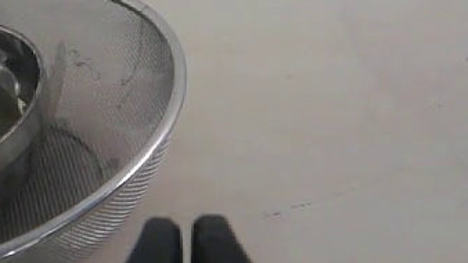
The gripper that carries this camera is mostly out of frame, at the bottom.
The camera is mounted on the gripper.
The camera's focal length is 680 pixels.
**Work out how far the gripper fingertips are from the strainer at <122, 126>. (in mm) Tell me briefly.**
The gap is 272 mm.

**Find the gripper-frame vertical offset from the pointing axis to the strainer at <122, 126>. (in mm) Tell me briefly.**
You'd move 89 mm down.

